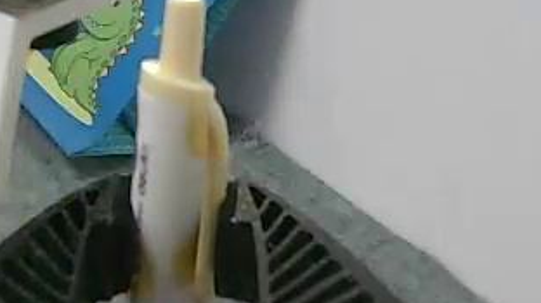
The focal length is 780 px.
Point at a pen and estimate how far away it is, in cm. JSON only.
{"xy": [165, 206], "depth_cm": 11.6}
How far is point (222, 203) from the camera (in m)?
0.120
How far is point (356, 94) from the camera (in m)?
0.580
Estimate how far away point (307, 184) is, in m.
0.576
